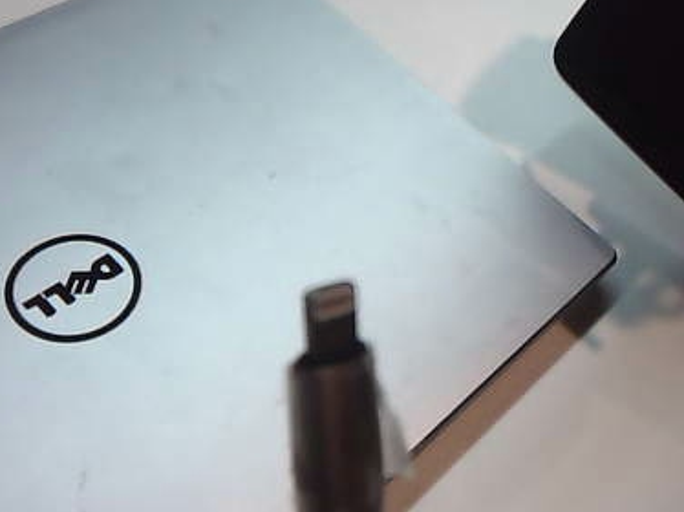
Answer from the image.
Need depth of the point at x=154, y=32 from the camera.
=> Looking through the camera, the point at x=154, y=32 is about 347 millimetres away.
How far is the point at x=507, y=4 from me, looking through this camera?
=> The distance from the camera to the point at x=507, y=4 is 414 millimetres.
Tell me: the point at x=288, y=319 or the point at x=571, y=68, which is nearer the camera?
=> Of the point at x=288, y=319 and the point at x=571, y=68, the one in front from the camera's view is the point at x=288, y=319.
Taking depth into account, what's the distance between the point at x=567, y=405 and the point at x=507, y=4?
=> The point at x=567, y=405 and the point at x=507, y=4 sit about 218 millimetres from each other.
Distance of the point at x=567, y=483 from the lens?
=> The scene depth at the point at x=567, y=483 is 278 millimetres.
